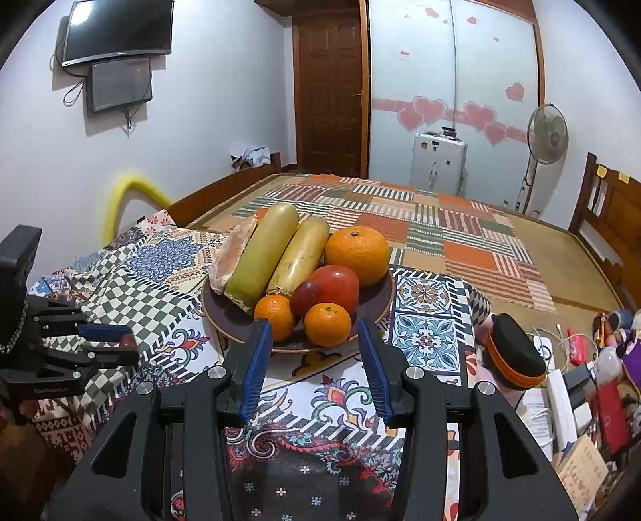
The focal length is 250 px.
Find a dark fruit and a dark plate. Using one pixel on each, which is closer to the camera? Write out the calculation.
Dark fruit: at (305, 295), depth ≈ 18.5 cm
Dark plate: at (223, 314), depth ≈ 21.7 cm
Comparison: 18.5 < 21.7
Answer: dark fruit
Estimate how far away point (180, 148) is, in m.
1.334
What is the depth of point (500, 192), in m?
1.568
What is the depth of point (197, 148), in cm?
147.6
